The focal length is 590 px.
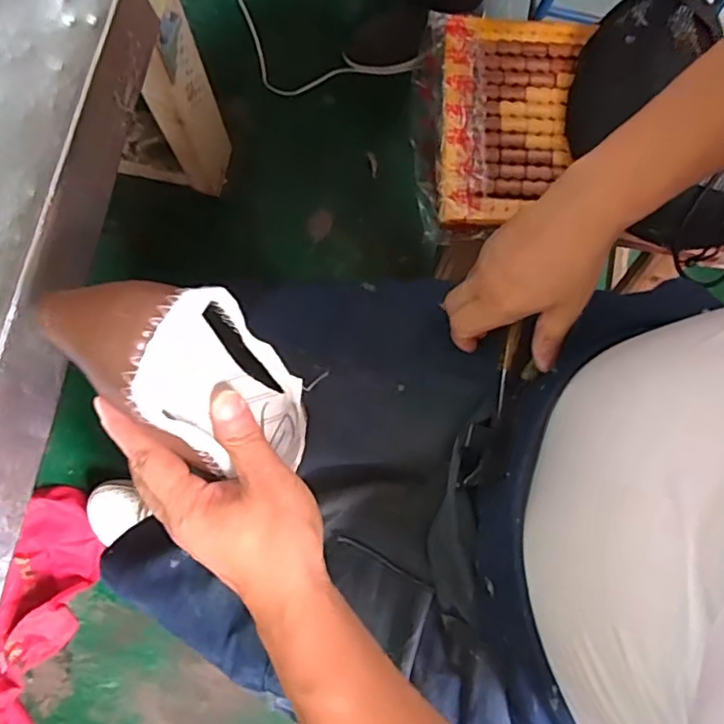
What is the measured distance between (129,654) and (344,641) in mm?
762

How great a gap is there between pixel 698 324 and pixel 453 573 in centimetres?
23.6

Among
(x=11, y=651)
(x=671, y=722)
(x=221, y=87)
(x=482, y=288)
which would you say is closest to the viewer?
(x=671, y=722)

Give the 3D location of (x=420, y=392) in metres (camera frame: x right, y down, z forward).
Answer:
(0.048, 0.025, 0.481)

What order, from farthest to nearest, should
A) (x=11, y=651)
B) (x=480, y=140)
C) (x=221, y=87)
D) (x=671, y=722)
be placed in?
(x=221, y=87)
(x=11, y=651)
(x=480, y=140)
(x=671, y=722)

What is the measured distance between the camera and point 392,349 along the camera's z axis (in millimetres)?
489

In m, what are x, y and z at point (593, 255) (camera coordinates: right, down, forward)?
(0.155, -0.071, 0.393)

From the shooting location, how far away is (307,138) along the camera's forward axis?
3.471 ft

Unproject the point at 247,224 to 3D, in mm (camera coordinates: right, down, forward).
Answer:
(-199, -239, 1027)

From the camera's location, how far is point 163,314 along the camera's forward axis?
0.901ft

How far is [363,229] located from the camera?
1058mm

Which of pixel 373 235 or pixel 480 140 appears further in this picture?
pixel 373 235

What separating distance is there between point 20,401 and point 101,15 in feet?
0.807

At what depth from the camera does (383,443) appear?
48.2 cm

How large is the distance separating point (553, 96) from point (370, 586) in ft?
1.720

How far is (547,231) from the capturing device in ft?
1.296

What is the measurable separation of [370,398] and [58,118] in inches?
11.39

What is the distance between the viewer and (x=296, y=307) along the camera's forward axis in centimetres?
50.6

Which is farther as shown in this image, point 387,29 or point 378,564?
point 387,29

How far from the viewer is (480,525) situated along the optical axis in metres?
0.439

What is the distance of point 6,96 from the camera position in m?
0.362

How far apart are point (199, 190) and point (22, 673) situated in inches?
31.89

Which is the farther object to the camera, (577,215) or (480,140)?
(480,140)
